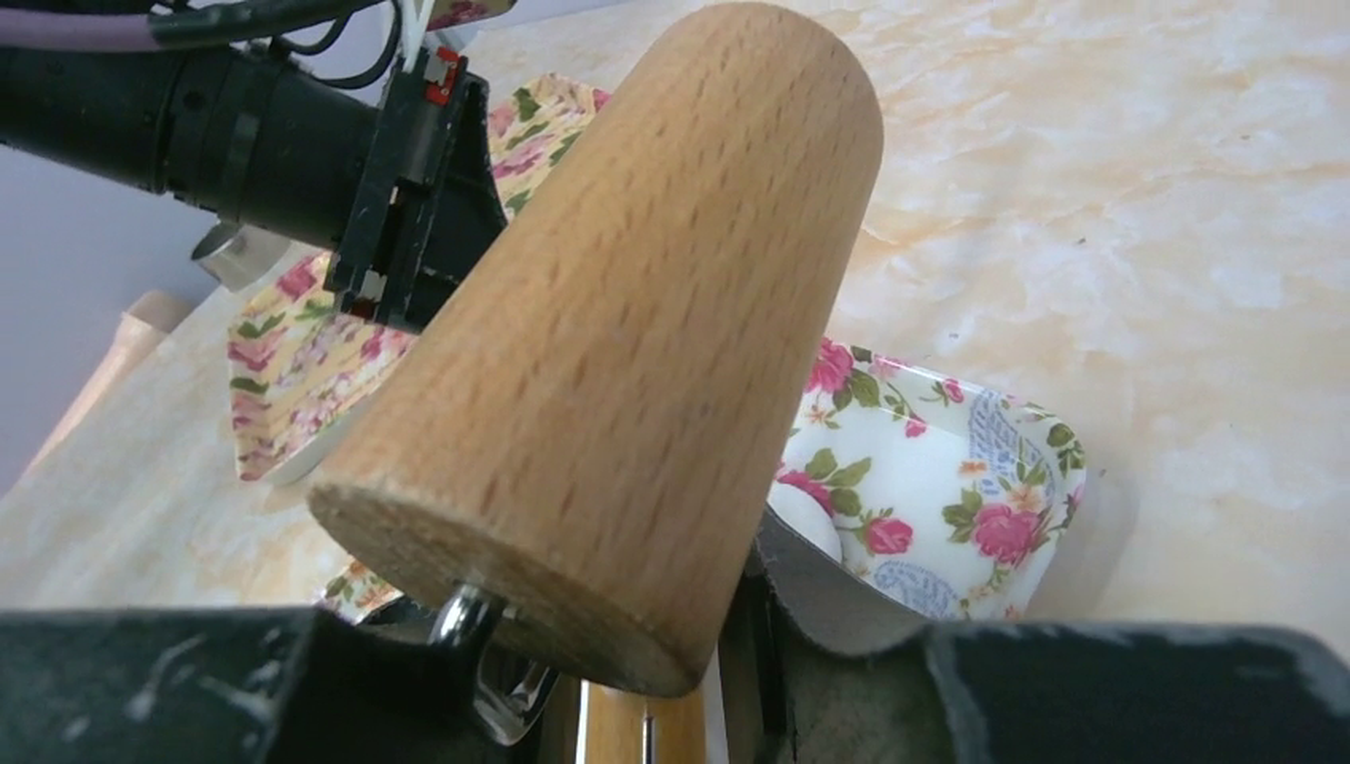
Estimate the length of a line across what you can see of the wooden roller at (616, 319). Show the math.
Real size ≈ 4.9 cm
Opposite edges: (475, 269), (802, 387)
Size in pixels = √((802 − 475)² + (387 − 269)²) = 348 px
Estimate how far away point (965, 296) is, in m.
0.242
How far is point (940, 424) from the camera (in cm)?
21.4
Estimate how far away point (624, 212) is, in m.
0.093
